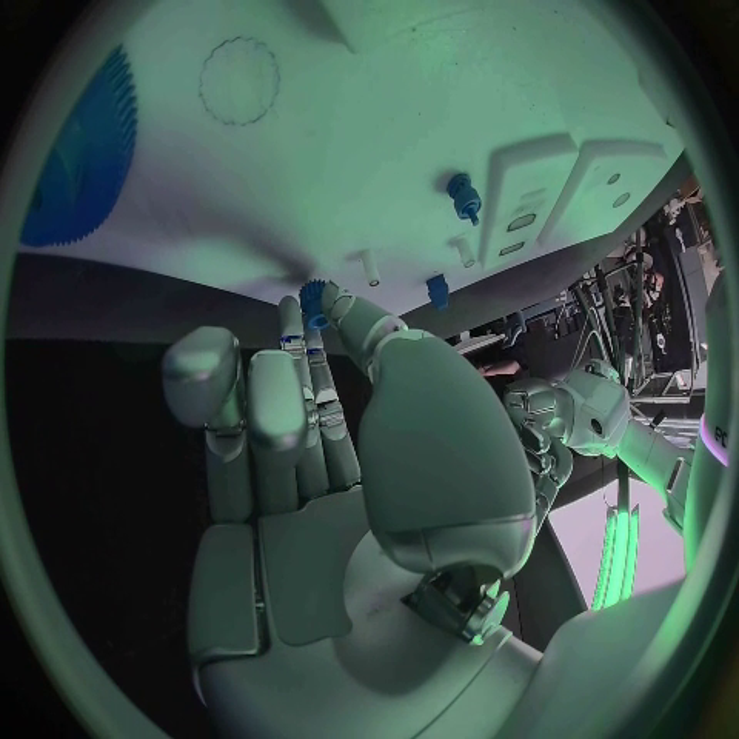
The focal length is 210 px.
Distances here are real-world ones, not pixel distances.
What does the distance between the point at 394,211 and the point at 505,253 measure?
0.12m

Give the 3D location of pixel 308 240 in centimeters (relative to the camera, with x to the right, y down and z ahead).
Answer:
(-3.0, -5.6, 10.2)

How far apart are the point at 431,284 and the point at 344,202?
0.406 feet

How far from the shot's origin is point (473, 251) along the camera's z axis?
15.3 centimetres

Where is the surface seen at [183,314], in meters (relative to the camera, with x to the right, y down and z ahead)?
(-0.133, -0.033, 0.118)

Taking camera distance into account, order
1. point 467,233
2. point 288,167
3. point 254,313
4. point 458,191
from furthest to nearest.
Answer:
point 254,313 > point 467,233 > point 458,191 > point 288,167

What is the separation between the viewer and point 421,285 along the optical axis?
0.20 m

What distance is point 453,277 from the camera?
7.73 inches

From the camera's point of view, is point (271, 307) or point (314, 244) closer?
point (314, 244)

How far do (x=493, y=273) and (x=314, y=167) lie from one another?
226 millimetres

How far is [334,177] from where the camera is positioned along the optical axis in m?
0.07

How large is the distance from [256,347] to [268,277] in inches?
4.90

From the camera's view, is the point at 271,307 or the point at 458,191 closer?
the point at 458,191

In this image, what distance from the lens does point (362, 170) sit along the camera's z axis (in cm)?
7.1

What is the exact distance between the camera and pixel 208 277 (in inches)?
3.71

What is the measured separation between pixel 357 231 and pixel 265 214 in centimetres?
5.1

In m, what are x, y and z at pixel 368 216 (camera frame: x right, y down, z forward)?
(0.003, -0.065, 0.098)

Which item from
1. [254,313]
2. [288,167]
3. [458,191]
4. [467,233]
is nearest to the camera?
[288,167]

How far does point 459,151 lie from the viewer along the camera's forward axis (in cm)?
6.7

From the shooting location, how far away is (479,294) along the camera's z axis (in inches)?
11.00

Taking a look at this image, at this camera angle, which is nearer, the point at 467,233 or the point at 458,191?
the point at 458,191

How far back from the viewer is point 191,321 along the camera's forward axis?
129mm

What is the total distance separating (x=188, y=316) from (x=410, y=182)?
164mm
